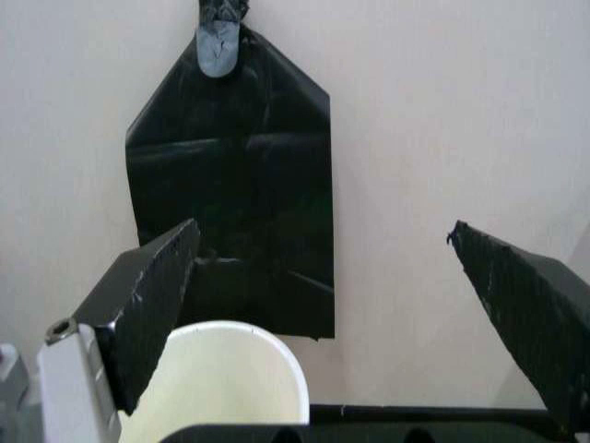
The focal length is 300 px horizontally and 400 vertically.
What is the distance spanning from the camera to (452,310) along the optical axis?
52.5 centimetres

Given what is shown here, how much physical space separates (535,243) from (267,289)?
44.5 centimetres

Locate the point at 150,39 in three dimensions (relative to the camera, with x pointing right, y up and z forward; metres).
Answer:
(-0.222, 0.218, 0.472)

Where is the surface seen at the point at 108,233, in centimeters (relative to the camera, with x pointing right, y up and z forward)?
(-34.3, -1.6, 55.9)

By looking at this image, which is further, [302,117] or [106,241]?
[106,241]

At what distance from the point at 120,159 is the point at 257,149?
262 mm

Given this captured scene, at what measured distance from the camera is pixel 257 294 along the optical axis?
1.634 feet

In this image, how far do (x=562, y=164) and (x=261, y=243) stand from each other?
1.565 ft

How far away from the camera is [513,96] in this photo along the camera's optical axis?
0.439 metres

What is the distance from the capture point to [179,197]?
0.469 meters

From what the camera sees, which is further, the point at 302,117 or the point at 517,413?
the point at 517,413

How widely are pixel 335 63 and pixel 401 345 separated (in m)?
0.391

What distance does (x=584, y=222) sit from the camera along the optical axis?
0.469 meters

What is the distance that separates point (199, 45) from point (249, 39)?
0.071 metres

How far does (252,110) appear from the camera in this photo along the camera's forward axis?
0.438 metres

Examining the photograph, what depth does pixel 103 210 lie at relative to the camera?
549mm

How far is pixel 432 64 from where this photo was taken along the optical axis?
1.448ft

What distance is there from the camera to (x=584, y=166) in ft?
1.479

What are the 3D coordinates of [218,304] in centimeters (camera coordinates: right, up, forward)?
(-12.4, -10.5, 51.1)

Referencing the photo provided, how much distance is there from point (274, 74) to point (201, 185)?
0.559 ft
